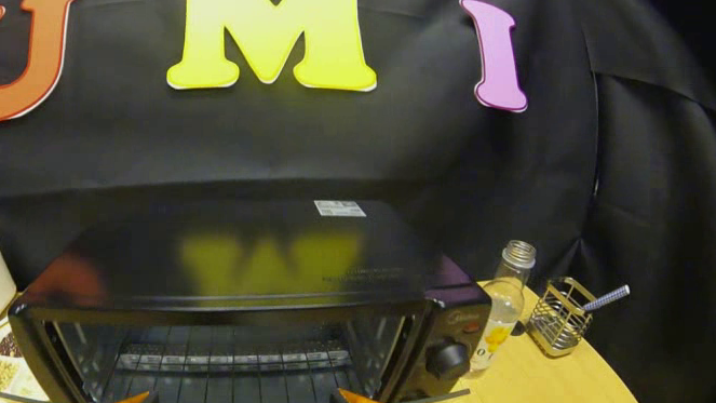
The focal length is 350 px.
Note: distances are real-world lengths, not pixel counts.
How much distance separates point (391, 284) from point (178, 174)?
0.38m

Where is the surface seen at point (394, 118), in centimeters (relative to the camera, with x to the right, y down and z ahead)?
(6.7, -15.5, 56.0)

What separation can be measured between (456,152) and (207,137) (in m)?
0.43

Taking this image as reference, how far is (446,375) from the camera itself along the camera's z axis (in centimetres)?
20.7

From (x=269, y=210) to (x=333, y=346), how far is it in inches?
6.48

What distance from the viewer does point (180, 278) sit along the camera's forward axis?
0.577 feet

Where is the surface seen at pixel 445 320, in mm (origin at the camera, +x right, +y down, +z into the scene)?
(59, 80, 202)

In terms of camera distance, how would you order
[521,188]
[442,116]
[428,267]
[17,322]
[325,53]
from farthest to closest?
[521,188]
[442,116]
[325,53]
[428,267]
[17,322]

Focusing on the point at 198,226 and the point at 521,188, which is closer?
the point at 198,226

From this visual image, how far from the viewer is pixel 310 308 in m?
0.17

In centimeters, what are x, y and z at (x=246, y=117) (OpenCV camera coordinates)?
(-15.3, -14.4, 47.4)

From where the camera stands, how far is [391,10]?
528 millimetres

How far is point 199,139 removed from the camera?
0.45m

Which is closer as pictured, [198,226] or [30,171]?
[198,226]

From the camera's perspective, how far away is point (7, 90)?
299mm

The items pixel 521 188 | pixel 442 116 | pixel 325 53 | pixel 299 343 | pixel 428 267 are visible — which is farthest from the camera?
pixel 521 188

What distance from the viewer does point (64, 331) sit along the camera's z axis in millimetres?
141

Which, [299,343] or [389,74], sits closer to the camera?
[299,343]

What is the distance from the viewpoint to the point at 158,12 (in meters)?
0.39

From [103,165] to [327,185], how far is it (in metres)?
0.35

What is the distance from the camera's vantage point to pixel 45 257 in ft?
1.24

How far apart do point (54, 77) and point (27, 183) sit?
19.9 cm

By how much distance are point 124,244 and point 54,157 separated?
1.102 ft
